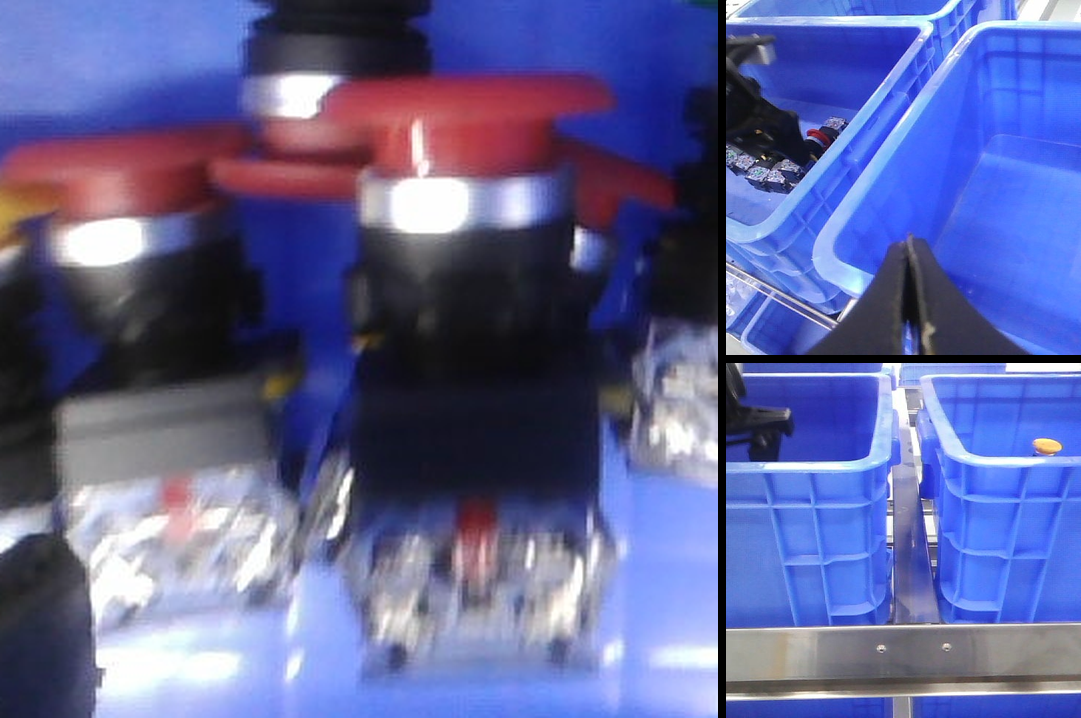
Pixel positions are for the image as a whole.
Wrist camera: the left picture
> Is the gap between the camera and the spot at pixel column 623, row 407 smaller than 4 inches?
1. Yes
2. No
2.
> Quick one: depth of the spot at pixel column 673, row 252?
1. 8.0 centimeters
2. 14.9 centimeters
2.
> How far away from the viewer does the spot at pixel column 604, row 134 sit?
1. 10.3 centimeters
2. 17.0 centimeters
2.
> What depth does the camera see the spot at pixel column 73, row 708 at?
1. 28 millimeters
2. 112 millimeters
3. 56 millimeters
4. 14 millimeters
2.
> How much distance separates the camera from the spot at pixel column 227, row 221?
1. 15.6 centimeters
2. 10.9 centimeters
1.
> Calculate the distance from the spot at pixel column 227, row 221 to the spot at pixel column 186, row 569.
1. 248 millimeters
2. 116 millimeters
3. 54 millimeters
3.
